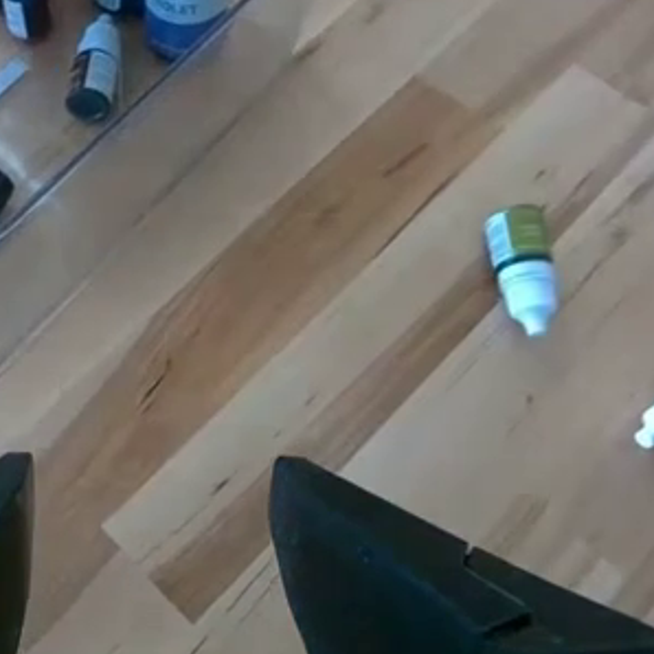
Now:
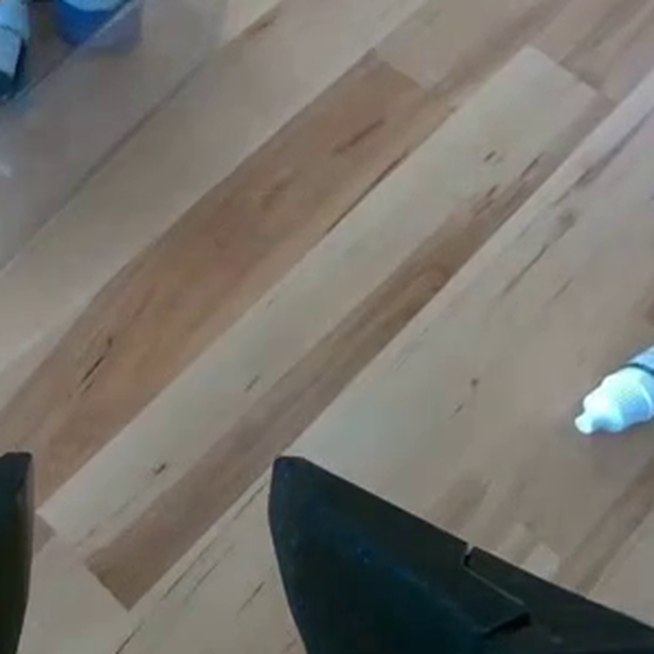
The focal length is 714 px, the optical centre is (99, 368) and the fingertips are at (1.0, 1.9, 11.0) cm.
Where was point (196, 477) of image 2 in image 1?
[254, 494]
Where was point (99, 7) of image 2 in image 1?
[193, 21]
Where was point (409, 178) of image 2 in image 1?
[459, 198]
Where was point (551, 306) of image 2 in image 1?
[606, 322]
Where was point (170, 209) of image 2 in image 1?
[228, 230]
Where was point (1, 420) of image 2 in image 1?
[68, 435]
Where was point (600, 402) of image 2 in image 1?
out of view
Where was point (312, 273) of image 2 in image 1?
[366, 291]
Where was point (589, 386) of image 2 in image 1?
[648, 401]
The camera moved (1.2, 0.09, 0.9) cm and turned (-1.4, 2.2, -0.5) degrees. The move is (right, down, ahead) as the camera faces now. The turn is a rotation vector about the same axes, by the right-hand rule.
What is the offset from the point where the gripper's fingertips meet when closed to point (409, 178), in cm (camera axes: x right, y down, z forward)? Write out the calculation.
Match in image 1: (459, 198)
Lens distortion: small
Without the rotation = (459, 198) rotated by (1.4, -2.2, 0.5) degrees = (429, 186)
Disparity in x = 429 - 409 = 20 px
Pixels from centre = 429 - 99 = 330 px
Depth = (focal length × move right - pixels from centre × move ahead) / disparity = (714 × 1.2 - 330 × 0.9) / 20 = (856.8 - 297) / 20 = 559.8 / 20 = 28.0 cm
Right of the camera ≈ 12.3 cm
Down from the camera ≈ -7.5 cm
Offset = (right, down, depth) - fingertips = (12.3, -7.5, 28.0) - (1.0, 1.9, 11.0) = (11.3, -9.4, 17.0) cm
Between the fingers? no
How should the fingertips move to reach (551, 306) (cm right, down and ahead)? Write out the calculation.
Match in image 1: (606, 322)
Lens distortion: small
Without the rotation = (606, 322) rotated by (1.4, -2.2, 0.5) degrees = (567, 310)
Disparity in x = 567 - 551 = 16 px
Pixels from centre = 567 - 99 = 468 px
Depth = (focal length × move right - pixels from centre × move ahead) / disparity = (714 × 1.2 - 468 × 0.9) / 16 = (856.8 - 421.2) / 16 = 435.6 / 16 = 27.2 cm
Right of the camera ≈ 17.5 cm
Down from the camera ≈ -2.4 cm
Offset = (right, down, depth) - fingertips = (17.5, -2.4, 27.2) - (1.0, 1.9, 11.0) = (16.5, -4.3, 16.2) cm
Between the fingers? no
